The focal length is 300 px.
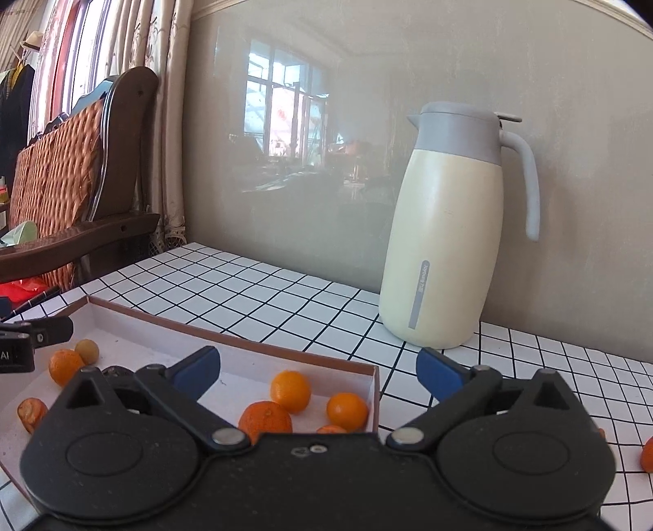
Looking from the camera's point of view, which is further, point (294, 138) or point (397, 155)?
point (294, 138)

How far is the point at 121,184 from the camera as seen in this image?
53.2 centimetres

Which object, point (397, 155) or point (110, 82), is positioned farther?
point (110, 82)

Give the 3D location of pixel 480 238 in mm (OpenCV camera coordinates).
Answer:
(168, -41, 286)

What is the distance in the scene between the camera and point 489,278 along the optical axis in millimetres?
314

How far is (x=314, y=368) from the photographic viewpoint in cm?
24.9

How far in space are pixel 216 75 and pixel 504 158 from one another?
1.861 feet

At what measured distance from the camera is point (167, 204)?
61.4 centimetres

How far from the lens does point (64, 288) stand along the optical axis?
0.539 metres

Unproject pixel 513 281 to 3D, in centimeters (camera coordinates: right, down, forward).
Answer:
(29.1, 0.6, 39.3)

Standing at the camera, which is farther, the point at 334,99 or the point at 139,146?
the point at 139,146

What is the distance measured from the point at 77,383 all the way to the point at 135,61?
79.5 cm

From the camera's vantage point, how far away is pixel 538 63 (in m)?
0.268

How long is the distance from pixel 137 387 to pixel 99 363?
0.259 m

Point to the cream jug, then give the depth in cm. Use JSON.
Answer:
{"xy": [444, 249], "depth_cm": 29.4}

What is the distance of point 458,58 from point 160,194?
64.9 cm

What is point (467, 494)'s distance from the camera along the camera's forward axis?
3.8 cm

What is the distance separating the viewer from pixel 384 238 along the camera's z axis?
473 millimetres

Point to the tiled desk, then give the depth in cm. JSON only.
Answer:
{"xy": [285, 299], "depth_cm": 42.9}
